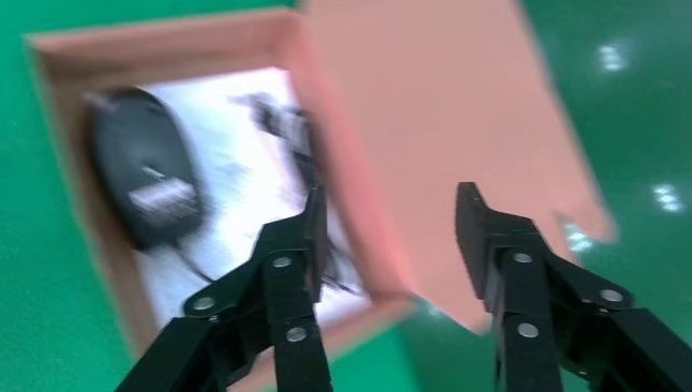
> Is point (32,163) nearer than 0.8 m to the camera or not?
Yes
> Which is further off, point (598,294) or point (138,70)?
Probably point (138,70).
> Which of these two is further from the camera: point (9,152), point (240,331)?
It would be point (9,152).
